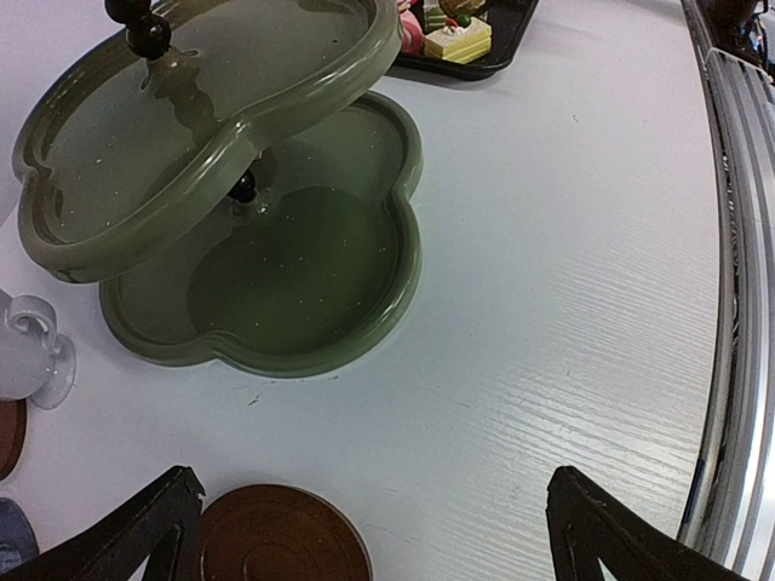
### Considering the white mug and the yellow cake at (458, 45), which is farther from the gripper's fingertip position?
The yellow cake.

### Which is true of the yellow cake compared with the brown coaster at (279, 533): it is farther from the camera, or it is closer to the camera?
Farther.

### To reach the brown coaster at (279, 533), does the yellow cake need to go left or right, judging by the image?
Left.

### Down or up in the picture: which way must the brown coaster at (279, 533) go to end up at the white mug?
Up.

